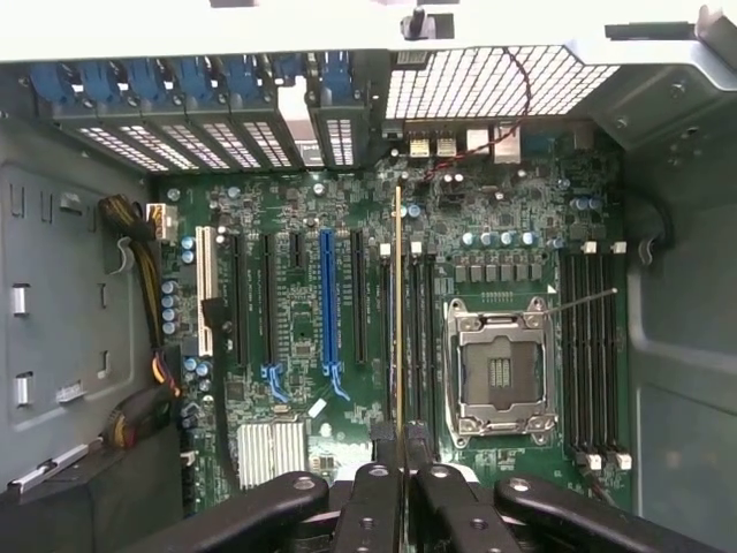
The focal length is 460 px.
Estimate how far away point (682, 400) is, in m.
0.272
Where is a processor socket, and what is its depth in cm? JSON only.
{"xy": [498, 375], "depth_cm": 31.6}
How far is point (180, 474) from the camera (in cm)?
29.0
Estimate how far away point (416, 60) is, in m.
0.183
